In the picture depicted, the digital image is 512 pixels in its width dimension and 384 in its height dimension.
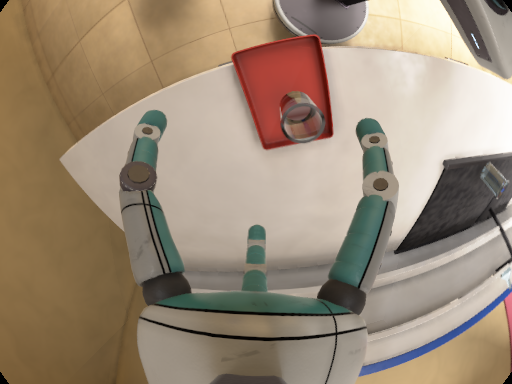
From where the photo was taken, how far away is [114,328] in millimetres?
1401

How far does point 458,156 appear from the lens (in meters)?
0.374

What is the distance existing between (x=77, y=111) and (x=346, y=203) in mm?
2345

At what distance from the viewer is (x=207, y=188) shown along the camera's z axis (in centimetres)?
54.2

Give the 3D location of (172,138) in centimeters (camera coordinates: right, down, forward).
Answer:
(-20.6, -13.2, 42.1)

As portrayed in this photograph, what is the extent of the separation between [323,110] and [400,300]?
0.969 metres

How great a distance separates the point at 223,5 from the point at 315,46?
41.00 inches

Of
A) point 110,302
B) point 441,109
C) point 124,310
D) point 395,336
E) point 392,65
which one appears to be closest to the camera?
point 392,65

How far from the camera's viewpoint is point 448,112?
0.288 m

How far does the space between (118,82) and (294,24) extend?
1.359 m

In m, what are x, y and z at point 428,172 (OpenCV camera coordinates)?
(0.578, -0.065, 0.442)

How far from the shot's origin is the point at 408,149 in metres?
0.396

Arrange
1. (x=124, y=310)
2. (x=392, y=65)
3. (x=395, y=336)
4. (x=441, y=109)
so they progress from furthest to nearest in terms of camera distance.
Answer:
(x=124, y=310) > (x=395, y=336) > (x=441, y=109) > (x=392, y=65)

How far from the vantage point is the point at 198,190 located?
0.550 m

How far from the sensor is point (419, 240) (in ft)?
2.467

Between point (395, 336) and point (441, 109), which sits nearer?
point (441, 109)

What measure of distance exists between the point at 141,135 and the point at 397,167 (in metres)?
0.601

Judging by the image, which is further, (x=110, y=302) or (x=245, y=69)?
(x=110, y=302)

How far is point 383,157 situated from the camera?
0.217 feet

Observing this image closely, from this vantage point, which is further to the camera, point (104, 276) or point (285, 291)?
point (104, 276)

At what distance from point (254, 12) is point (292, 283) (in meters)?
1.586

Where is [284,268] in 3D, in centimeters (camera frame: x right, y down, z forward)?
(15.5, 41.6, 95.9)

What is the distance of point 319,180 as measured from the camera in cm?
50.1
